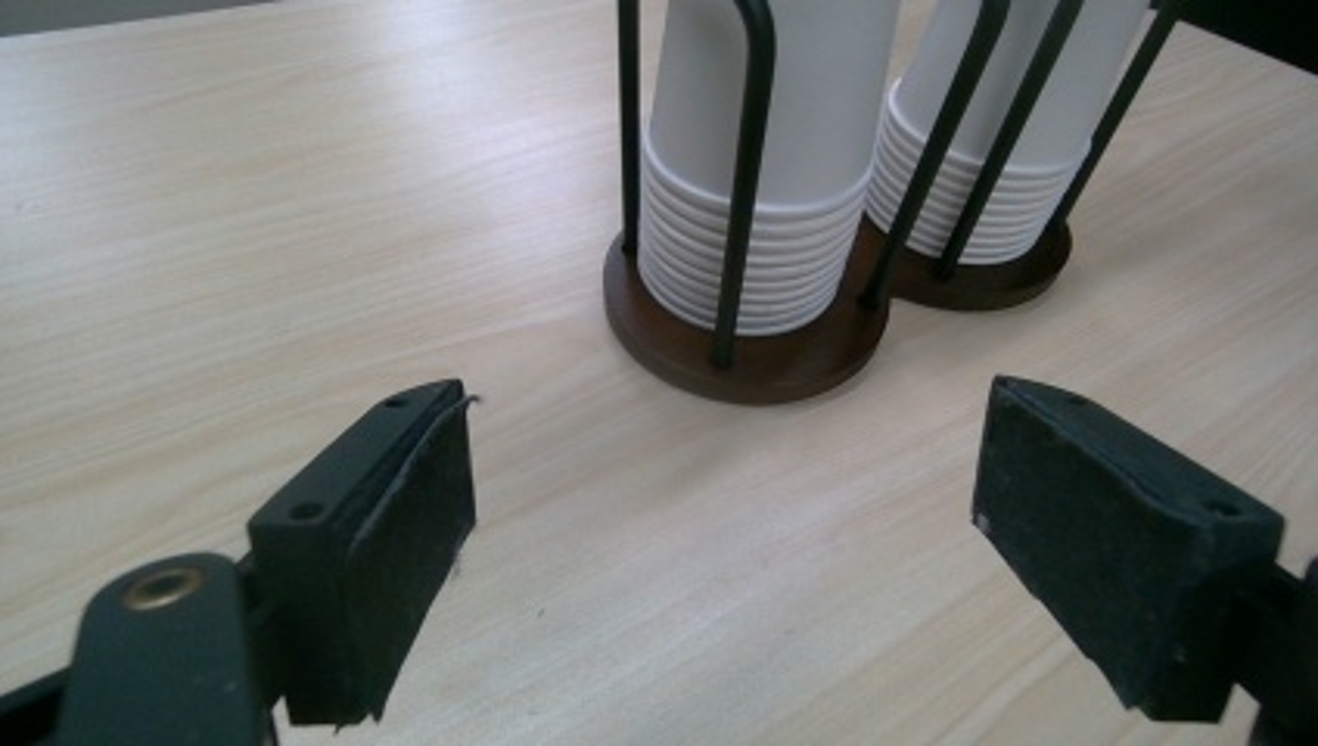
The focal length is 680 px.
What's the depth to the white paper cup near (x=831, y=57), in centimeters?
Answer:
16.9
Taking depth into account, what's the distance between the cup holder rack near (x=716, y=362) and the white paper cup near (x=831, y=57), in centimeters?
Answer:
9.6
